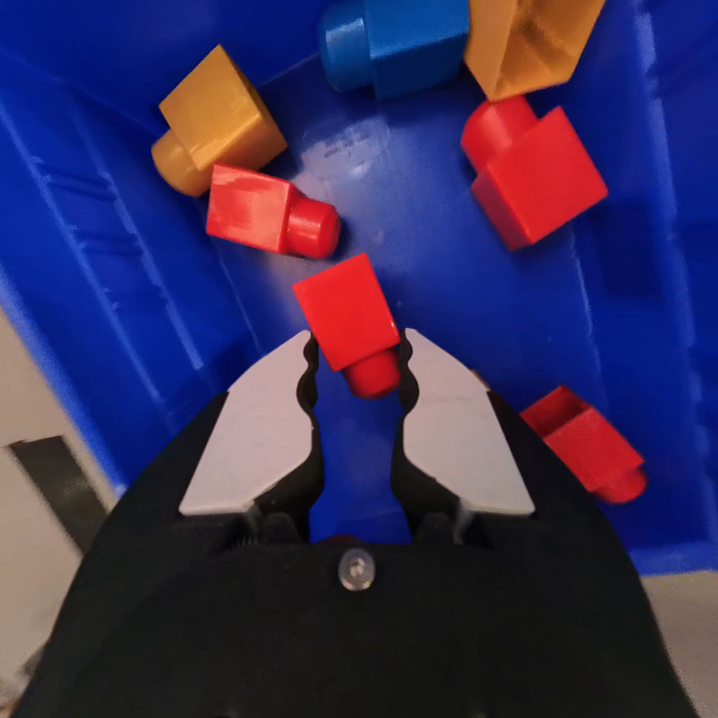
* **distance from camera to point column 282, row 394:** 9 centimetres
* **depth at point column 232, row 320:** 17 centimetres
* **estimated 3D distance, point column 232, row 320 to point column 610, row 5:** 20 centimetres
* **closer: point column 715, row 285 or point column 443, row 609:** point column 443, row 609
